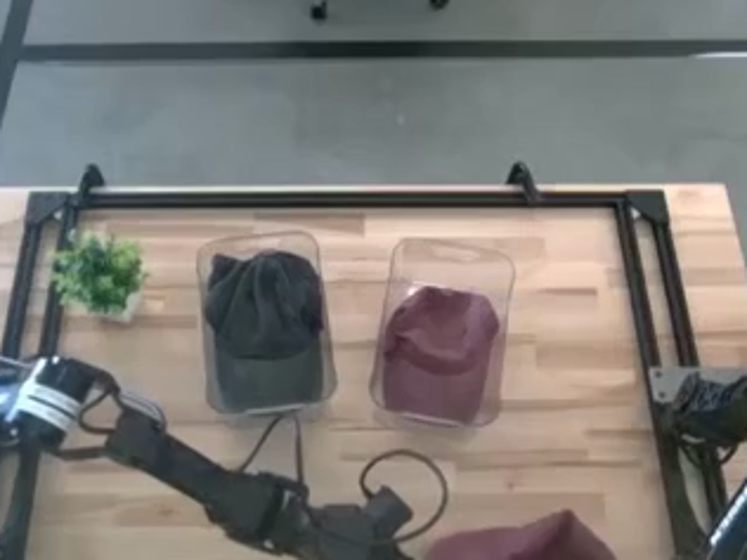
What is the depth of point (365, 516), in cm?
86.6
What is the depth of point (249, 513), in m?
0.800
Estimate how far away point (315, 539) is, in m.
0.748
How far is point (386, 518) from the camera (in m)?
0.842
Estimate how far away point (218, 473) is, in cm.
77.8
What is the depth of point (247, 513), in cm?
79.8
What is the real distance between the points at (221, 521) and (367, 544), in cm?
17.0
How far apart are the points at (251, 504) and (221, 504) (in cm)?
3.8
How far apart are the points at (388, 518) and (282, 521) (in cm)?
12.5
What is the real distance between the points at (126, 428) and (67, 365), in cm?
8.7
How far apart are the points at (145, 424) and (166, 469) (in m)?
0.053
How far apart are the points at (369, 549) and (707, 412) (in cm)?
42.5
